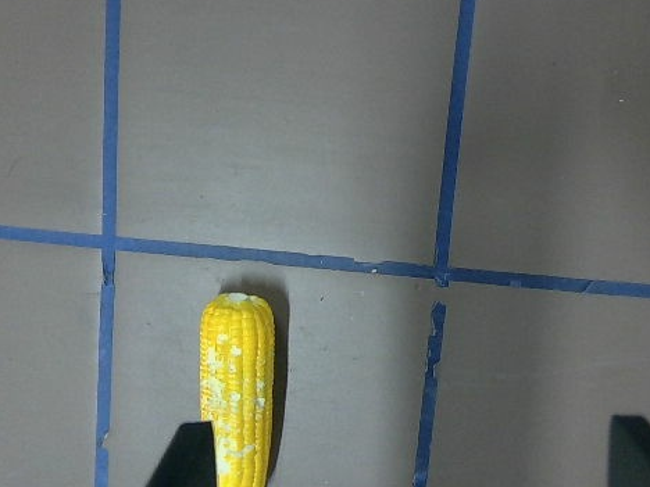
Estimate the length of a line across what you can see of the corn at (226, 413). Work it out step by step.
True span ≈ 4.6 cm
Endpoints: (202, 413), (271, 413)
Span in pixels = 271 − 202 = 69 px
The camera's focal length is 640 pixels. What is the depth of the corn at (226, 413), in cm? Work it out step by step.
Depth = focal length × true span / span in pixels = 640 × 4.6 / 69 = 42.7 cm
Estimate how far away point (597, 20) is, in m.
0.428
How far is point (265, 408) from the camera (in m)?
0.438
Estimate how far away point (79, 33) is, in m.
0.442
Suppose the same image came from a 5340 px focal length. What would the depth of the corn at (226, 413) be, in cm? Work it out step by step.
Depth = focal length × true span / span in pixels = 5340 × 4.6 / 69 = 356.0 cm
